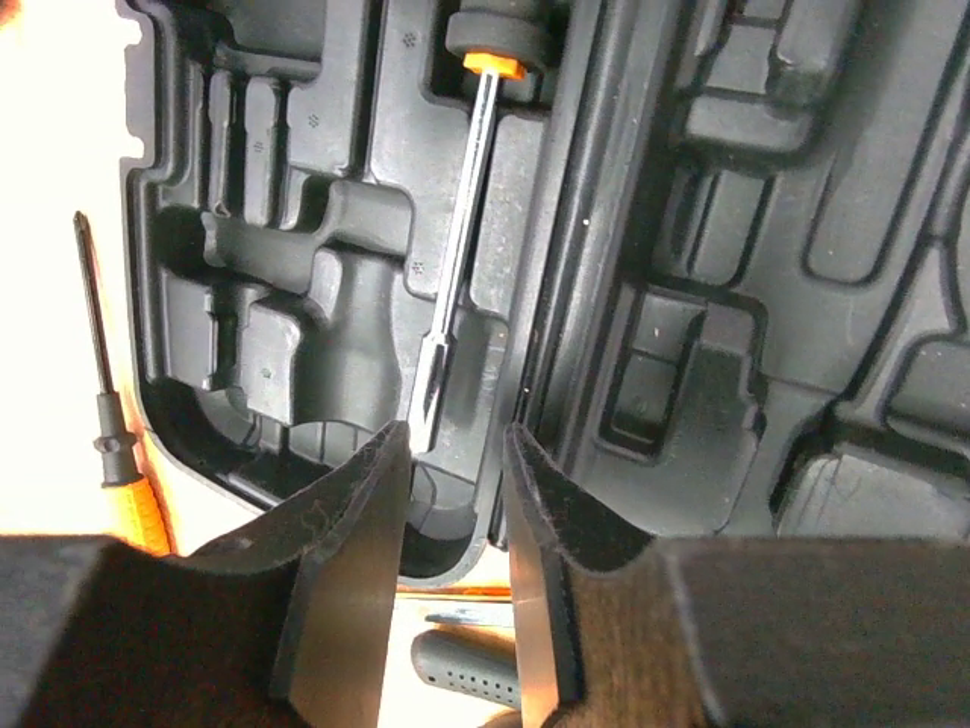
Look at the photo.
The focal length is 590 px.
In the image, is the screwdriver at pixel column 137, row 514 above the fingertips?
no
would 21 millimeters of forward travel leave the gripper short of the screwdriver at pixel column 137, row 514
yes
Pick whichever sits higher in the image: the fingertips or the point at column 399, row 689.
the fingertips
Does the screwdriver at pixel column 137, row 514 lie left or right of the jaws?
left
